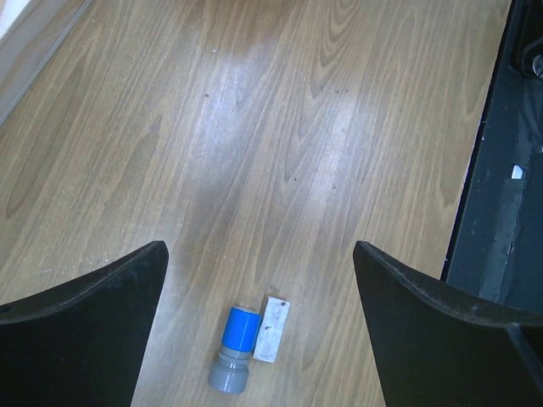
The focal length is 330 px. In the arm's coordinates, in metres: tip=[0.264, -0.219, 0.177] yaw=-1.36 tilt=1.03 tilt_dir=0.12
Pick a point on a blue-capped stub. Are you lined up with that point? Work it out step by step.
Blue-capped stub: at (240, 334)
Going straight down, the gripper lands at: (239, 253)
Gap right in the picture ≈ 0.000 m
Gap up in the picture ≈ -0.066 m
Picture right, in the arm's axes = (cos(yaw), sin(yaw)) = (cos(-1.36), sin(-1.36)) = (0.209, -0.978)
Picture up, in the arm's axes = (-sin(yaw), cos(yaw)) = (0.978, 0.209)
Move = gap right × picture right + gap up × picture up = 0.000 × (0.209, -0.978) + (-0.066) × (0.978, 0.209) = (-0.065, -0.014) m
Goal = tip + move = (0.264, -0.219) + (-0.065, -0.014) = (0.199, -0.233) m
Distance to move = √((-0.065)² + (-0.014)²) = 0.066 m
Lined up (within 0.02 m)? 0.066 ≥ 0.02, so no
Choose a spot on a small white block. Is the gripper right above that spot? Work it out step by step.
Small white block: at (270, 332)
Going straight down, the gripper lands at: (239, 253)
Gap right in the picture ≈ 0.027 m
Gap up in the picture ≈ -0.069 m
Picture right, in the arm's axes = (cos(yaw), sin(yaw)) = (cos(-1.36), sin(-1.36)) = (0.209, -0.978)
Picture up, in the arm's axes = (-sin(yaw), cos(yaw)) = (0.978, 0.209)
Move = gap right × picture right + gap up × picture up = 0.027 × (0.209, -0.978) + (-0.069) × (0.978, 0.209) = (-0.062, -0.041) m
Goal = tip + move = (0.264, -0.219) + (-0.062, -0.041) = (0.202, -0.260) m
Distance to move = √((-0.062)² + (-0.041)²) = 0.074 m
Lined up (within 0.02 m)? 0.074 ≥ 0.02, so no
